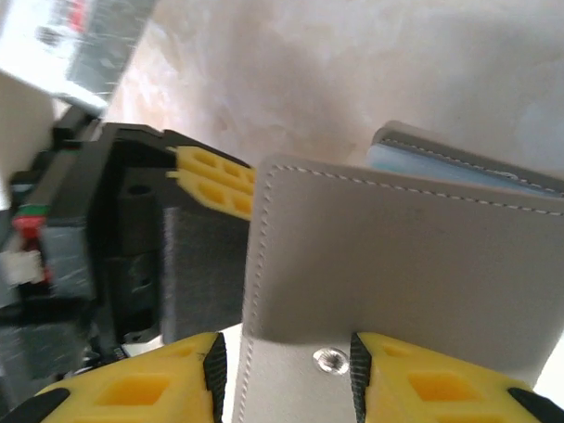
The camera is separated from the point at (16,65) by 7.7 cm.
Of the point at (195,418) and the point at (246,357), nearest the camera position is the point at (195,418).
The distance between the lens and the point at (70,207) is 8.5 cm.
